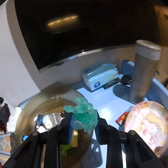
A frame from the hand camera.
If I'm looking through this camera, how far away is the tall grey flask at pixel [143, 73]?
Around 15.9 cm.
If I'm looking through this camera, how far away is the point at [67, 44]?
Around 18.0 cm.
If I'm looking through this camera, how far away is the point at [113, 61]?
Around 37.6 cm.
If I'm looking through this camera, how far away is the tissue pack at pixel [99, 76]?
Around 29.6 cm.
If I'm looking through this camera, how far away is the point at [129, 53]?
Around 37.4 cm.
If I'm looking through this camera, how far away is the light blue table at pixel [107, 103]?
Around 26.6 cm.
